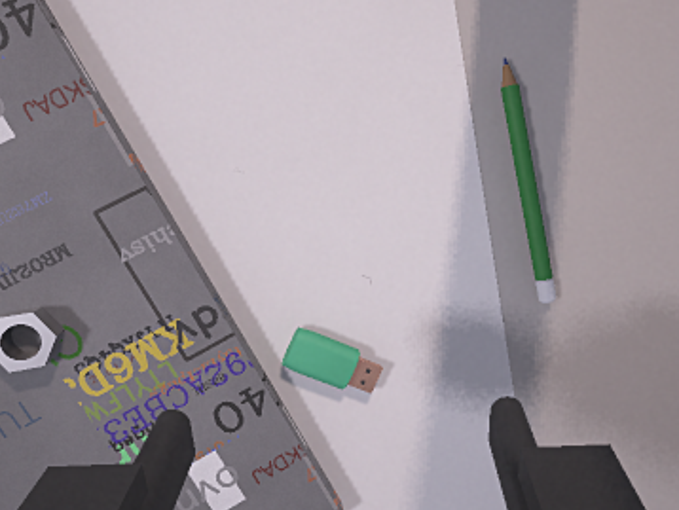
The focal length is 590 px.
Input: i need the depth for the nut located at (19, 357)
(Unit: centimetres)
Output: ~20.5 cm
Input: Relative to the gripper, is the plug located at (330, 361) on the left?
Output: yes
Input: Which direction along each gripper axis, and how far, to get the fingertips on the pen located at (528, 184) (centimetres)?
Output: right by 7.6 cm, then up by 2.5 cm, then forward by 12.6 cm
Input: What horizontal-and-vertical displacement aligns the gripper with the book located at (76, 241) (centimetres)?
Output: left by 9.9 cm, then up by 1.8 cm
Input: do i go right to grab the nut located at (19, 357)?
Output: no
Input: Is point (4, 55) at a distance of less than 8 cm from the tips of the gripper fingers?
Output: no
Input: How far does the hand have to reach forward to get level with the book located at (76, 241) (centimetres)?
Output: ~8.3 cm
Input: Determine the axial distance between the fingertips and the plug located at (330, 361). (Unit: centimetres)
Output: ~8.8 cm
